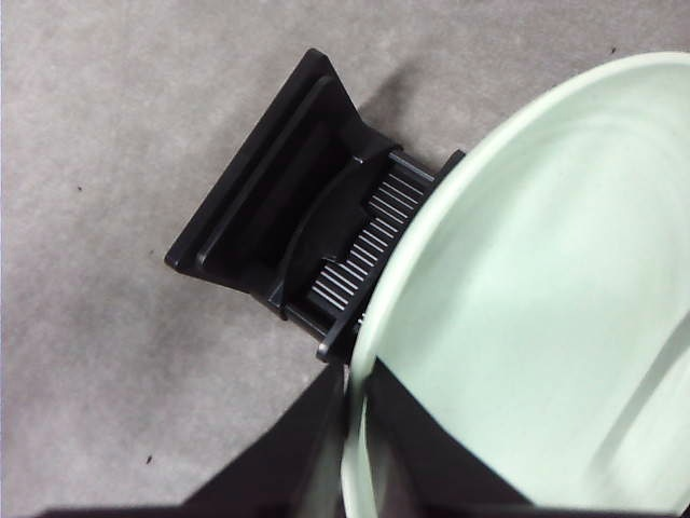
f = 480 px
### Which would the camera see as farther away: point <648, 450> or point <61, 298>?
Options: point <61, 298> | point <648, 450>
point <61, 298>

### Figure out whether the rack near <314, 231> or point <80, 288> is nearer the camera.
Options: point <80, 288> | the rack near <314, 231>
the rack near <314, 231>

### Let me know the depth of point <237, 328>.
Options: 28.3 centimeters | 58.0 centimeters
28.3 centimeters

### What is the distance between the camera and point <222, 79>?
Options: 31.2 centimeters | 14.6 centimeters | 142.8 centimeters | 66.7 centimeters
31.2 centimeters

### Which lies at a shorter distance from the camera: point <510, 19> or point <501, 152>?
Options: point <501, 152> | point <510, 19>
point <501, 152>

